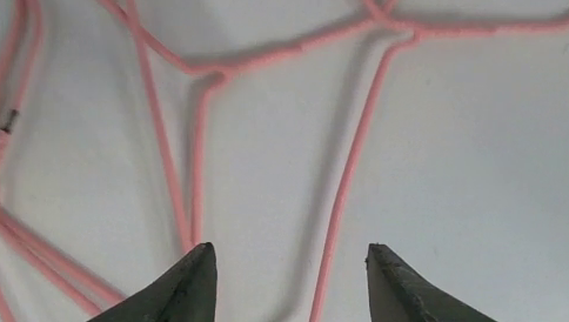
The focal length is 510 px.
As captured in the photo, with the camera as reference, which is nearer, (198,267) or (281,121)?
(198,267)

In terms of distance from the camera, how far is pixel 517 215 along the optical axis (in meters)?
0.230

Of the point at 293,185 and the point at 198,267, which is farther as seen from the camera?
the point at 293,185

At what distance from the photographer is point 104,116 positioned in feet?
0.743

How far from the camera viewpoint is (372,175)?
0.229 meters

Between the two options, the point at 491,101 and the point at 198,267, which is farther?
the point at 491,101

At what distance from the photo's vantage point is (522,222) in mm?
230

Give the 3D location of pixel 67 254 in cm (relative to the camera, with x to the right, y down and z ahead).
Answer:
(-9.7, 4.2, 22.7)

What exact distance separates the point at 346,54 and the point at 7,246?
0.174 m

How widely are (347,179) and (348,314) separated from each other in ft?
0.206

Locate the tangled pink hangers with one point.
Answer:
(349, 165)

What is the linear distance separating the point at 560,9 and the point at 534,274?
122 millimetres

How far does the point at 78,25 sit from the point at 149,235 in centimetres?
9.7

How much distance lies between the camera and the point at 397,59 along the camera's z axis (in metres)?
0.228

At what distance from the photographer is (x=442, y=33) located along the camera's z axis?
22.9 centimetres

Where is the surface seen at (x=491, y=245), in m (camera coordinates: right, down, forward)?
(0.097, 0.039, 0.230)

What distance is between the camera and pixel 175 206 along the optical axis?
0.227m

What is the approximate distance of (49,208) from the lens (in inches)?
8.91
